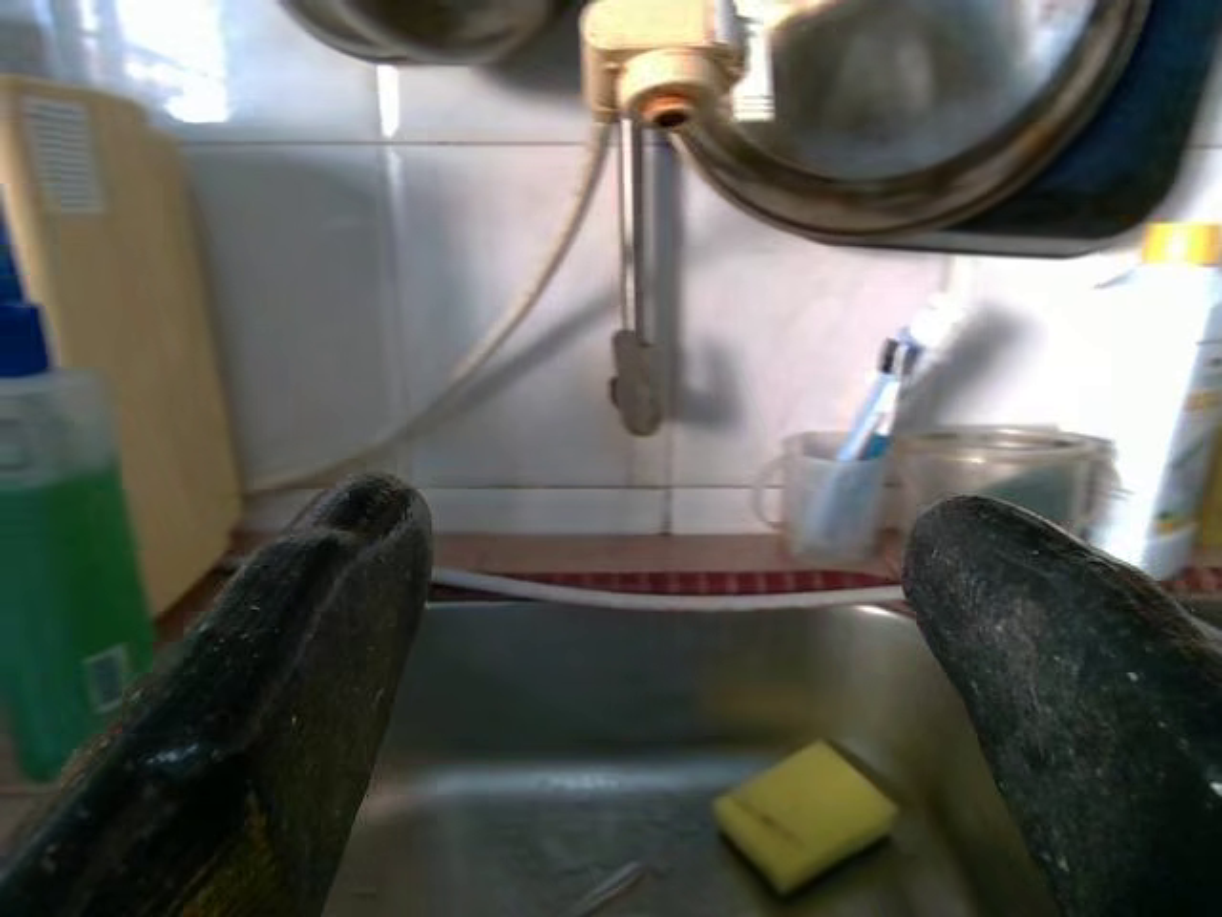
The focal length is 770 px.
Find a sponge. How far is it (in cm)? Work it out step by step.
Position in the image: (806, 814)
Endpoints: (740, 855), (871, 776)
Size in pixels = √((871 − 740)² + (855 − 776)²) = 153 px
Real size ≈ 10.2 cm
Depth = focal length × real size / size in pixels = 770 × 10.2 / 153 = 51.3 cm
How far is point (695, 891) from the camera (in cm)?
46.6
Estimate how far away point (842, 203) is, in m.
0.46
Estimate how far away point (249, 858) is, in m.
0.06
